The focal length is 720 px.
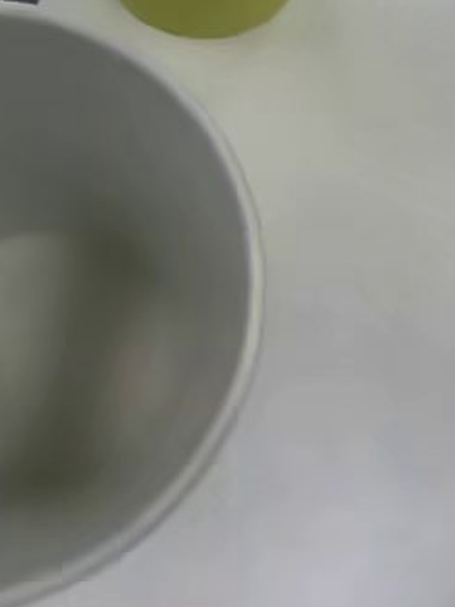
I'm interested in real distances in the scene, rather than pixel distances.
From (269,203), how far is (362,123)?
0.311 feet

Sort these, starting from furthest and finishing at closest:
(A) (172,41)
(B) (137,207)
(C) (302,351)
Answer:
(A) (172,41), (C) (302,351), (B) (137,207)

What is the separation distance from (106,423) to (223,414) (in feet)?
0.722

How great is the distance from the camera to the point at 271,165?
503mm

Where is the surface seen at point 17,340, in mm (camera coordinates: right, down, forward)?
(-135, 23, 461)

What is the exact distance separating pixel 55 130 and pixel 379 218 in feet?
0.838

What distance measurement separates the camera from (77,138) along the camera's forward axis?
333 mm

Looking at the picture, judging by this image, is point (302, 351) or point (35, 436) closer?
point (35, 436)

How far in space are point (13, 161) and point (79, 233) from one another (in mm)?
95

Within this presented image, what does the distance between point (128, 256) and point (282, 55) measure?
0.660 feet

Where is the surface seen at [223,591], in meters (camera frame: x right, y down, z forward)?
(-0.003, 0.171, 0.448)

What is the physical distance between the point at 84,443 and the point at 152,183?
18.6 centimetres

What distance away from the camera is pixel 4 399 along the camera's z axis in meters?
0.451

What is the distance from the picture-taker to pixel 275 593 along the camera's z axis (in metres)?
0.451

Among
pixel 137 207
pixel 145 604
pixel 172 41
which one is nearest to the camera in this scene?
pixel 137 207

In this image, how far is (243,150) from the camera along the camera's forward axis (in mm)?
503

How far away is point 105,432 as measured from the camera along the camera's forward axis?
0.444 meters

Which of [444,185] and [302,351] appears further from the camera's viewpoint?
[444,185]

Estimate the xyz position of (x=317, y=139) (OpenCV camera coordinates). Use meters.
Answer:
(0.064, -0.118, 0.510)

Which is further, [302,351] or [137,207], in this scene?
[302,351]

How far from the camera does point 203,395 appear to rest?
282 mm

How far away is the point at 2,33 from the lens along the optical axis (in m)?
0.259

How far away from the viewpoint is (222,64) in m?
0.513
